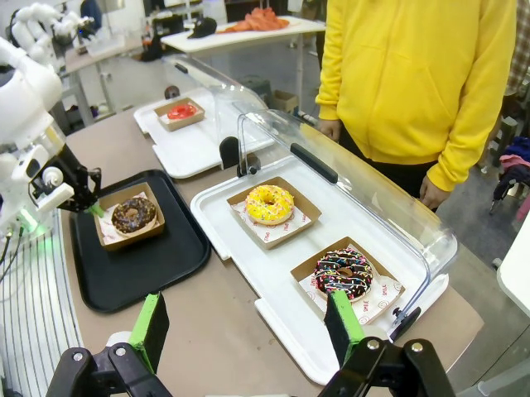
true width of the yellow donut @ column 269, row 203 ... 3.5 inches
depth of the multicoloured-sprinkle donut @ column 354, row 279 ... 17.3 inches
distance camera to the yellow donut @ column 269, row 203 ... 22.9 inches
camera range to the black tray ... 19.6 inches
